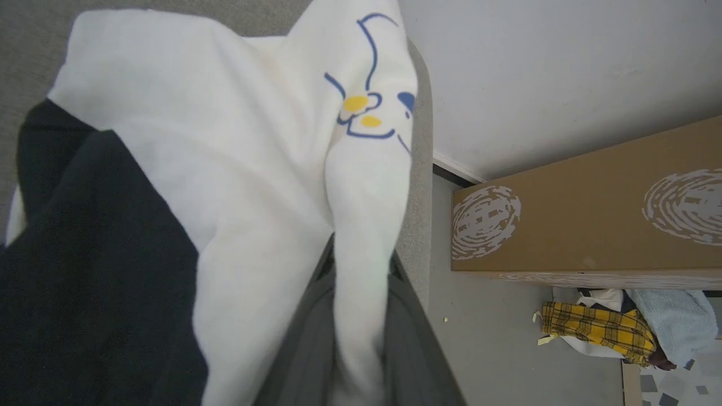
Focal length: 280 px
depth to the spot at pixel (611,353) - 865 millimetres.
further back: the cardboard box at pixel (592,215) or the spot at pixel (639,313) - The spot at pixel (639,313).
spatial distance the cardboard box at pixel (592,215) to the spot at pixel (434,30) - 480 millimetres.
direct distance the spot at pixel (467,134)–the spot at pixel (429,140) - 399 millimetres.
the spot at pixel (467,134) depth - 659 millimetres.
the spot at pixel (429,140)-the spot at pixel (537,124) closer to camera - The spot at pixel (429,140).
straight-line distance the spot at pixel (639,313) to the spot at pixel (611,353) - 175 millimetres.
